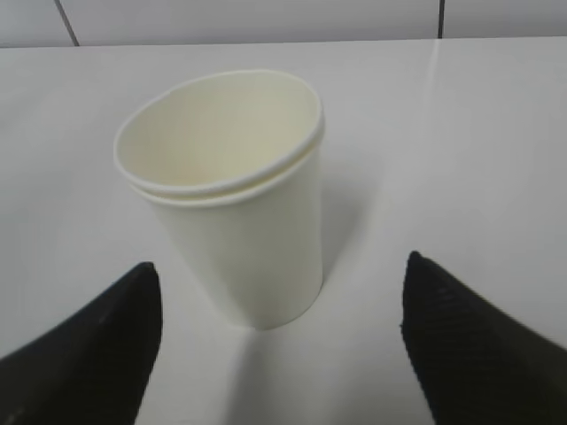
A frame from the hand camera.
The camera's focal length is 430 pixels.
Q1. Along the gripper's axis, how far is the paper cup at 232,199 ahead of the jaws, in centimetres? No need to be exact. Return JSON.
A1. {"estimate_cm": 2}

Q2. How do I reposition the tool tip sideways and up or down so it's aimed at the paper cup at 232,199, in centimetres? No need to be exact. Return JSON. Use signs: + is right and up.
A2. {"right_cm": -1, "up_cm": 2}

